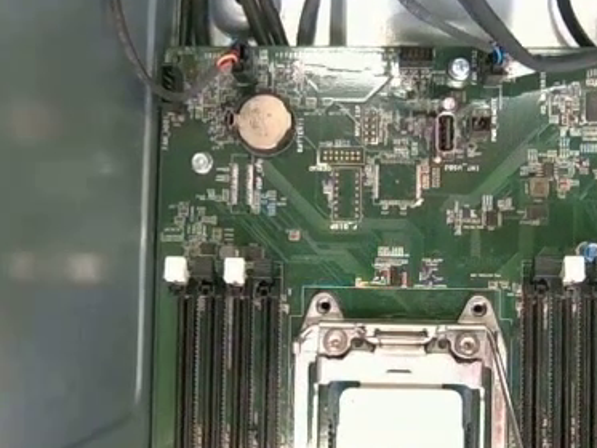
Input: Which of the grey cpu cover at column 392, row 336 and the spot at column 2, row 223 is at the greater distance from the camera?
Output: the grey cpu cover
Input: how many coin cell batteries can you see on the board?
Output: just one
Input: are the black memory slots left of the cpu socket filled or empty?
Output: they look empty
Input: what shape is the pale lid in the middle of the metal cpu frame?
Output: roughly square, cut off at the bottom
